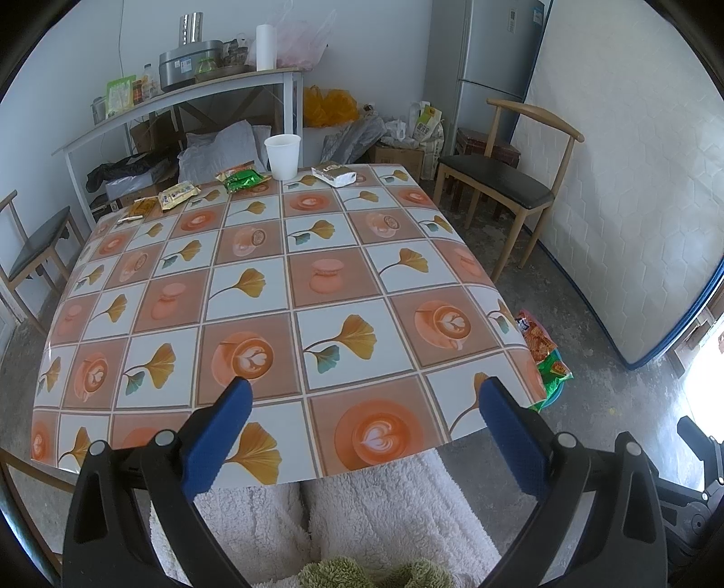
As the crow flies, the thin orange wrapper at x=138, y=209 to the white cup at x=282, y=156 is 33.0 centimetres.
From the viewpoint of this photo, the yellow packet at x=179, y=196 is 44.1 centimetres away.
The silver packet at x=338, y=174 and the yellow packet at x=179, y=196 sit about 32.7 centimetres from each other.
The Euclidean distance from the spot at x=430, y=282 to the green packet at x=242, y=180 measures 39.0 centimetres.
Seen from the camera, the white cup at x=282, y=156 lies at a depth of 47.3 centimetres.
